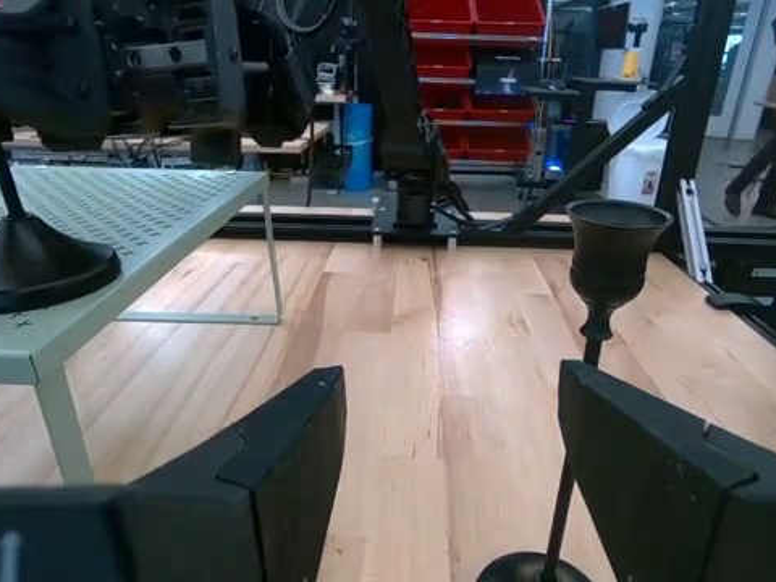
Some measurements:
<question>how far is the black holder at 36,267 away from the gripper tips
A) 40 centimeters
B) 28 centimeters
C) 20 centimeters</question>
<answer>C</answer>
